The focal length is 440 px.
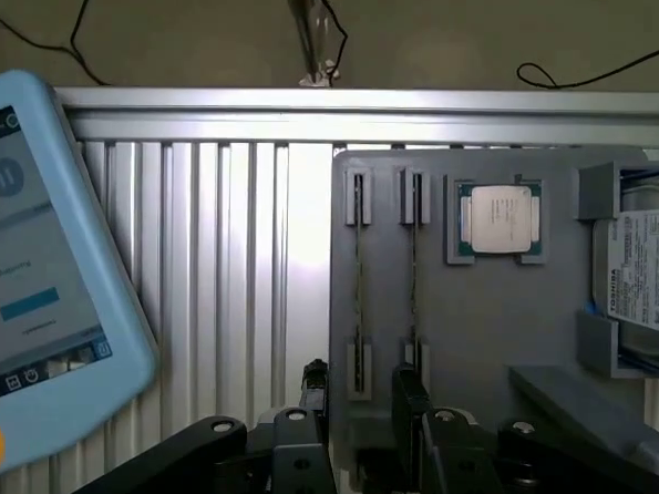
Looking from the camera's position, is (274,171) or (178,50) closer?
(274,171)

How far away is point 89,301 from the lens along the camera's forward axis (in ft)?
0.86

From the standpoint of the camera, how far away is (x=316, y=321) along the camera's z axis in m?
0.30

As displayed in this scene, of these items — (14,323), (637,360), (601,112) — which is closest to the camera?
(637,360)

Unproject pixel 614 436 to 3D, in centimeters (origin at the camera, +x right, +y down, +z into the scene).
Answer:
(11.9, 8.0, 18.1)

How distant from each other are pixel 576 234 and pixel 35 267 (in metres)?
0.34

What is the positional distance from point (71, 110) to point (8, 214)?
3.42 inches

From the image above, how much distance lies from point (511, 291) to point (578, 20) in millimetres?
1131

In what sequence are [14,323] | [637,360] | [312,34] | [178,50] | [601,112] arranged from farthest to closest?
[178,50], [312,34], [601,112], [14,323], [637,360]

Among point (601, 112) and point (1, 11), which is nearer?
point (601, 112)

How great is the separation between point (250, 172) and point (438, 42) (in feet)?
3.22

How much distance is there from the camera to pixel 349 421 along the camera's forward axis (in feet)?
0.95

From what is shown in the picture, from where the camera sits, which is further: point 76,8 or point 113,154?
point 76,8

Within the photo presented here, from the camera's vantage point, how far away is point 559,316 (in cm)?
28.7

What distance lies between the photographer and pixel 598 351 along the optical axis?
0.26 metres

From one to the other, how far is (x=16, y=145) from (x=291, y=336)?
0.21 meters

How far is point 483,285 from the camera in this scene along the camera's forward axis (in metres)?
0.29

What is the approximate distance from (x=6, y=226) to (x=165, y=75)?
3.167 feet

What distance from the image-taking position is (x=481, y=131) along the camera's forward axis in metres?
0.29

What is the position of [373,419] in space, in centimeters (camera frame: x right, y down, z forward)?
(2.9, 11.4, 28.8)

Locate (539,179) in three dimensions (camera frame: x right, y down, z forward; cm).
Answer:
(13.4, -4.3, 27.8)

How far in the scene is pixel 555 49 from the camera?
1102 millimetres

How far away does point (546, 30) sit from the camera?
1101 millimetres
